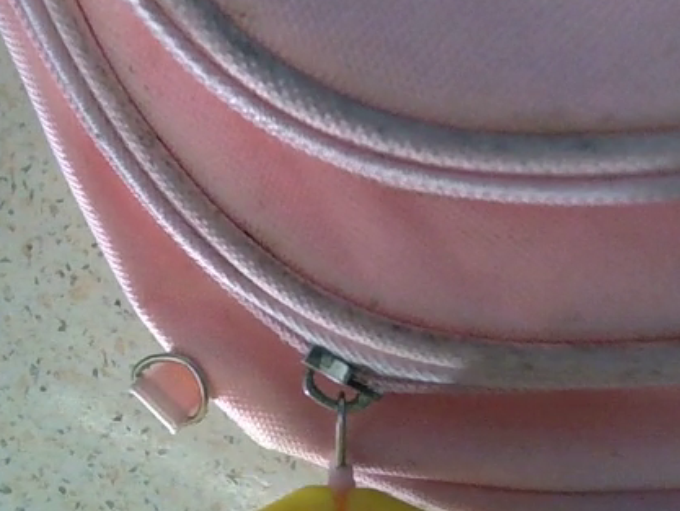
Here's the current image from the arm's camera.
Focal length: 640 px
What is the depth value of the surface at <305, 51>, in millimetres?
124 mm
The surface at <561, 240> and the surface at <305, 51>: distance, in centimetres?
6.1 cm
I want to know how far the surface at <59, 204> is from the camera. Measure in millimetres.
188 mm
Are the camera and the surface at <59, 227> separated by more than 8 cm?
Yes
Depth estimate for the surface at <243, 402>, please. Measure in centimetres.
14.8 cm
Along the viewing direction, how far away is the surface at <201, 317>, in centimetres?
14.8 cm
